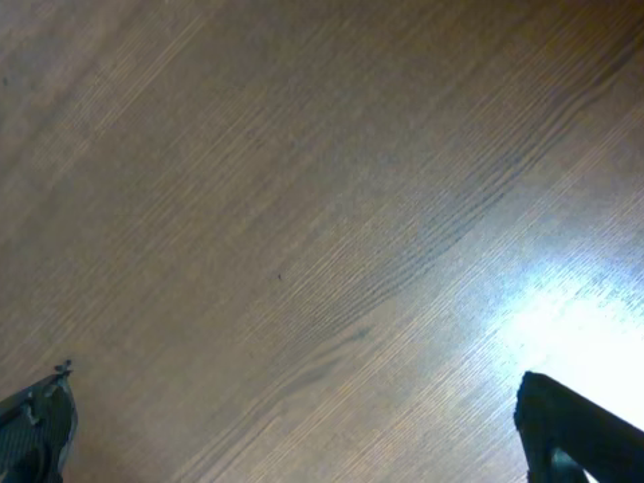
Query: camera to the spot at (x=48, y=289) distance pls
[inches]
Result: 14.0 inches
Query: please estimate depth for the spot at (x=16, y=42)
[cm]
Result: 34.3 centimetres
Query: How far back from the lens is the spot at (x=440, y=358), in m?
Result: 0.375 metres
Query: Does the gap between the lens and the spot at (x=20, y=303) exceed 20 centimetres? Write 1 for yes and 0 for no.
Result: 1
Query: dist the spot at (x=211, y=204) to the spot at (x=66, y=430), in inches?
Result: 11.1 inches
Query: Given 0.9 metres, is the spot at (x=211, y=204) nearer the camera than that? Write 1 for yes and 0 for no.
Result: 1
